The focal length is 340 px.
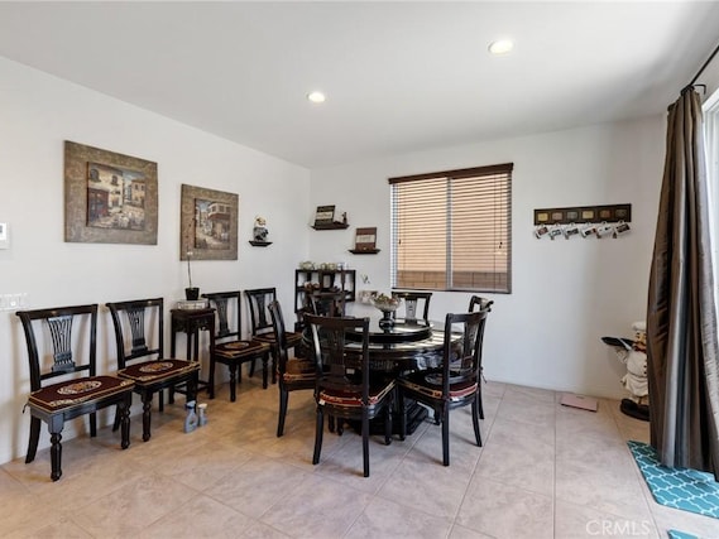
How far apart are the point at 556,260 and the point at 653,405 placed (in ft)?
5.36

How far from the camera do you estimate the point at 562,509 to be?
1.88 meters

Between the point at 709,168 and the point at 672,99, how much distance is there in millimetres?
928

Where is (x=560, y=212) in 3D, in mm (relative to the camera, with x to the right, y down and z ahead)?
(2121, -598, 3539)

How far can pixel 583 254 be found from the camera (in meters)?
3.46

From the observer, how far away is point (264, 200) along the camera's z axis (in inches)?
179

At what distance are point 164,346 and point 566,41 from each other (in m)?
4.12

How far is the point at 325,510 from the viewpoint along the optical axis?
1.92 m

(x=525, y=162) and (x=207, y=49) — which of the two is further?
(x=525, y=162)

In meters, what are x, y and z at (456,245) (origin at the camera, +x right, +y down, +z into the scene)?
(1.20, -0.29, 4.18)

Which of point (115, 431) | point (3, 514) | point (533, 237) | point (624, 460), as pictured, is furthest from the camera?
point (533, 237)

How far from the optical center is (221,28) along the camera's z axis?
209cm

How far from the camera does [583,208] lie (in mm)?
3439

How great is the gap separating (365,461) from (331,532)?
0.50 metres

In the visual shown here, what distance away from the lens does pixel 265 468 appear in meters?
2.33

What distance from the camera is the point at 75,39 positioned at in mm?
2247

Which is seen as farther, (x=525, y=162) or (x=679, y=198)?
(x=525, y=162)

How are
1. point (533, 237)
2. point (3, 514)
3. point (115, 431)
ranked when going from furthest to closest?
point (533, 237)
point (115, 431)
point (3, 514)

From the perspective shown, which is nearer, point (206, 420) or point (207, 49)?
point (207, 49)

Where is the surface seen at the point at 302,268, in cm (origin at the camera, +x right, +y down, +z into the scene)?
(-82, -2, 505)

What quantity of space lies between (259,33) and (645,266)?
3.81 metres

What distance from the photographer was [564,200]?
139 inches

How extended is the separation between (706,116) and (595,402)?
255cm
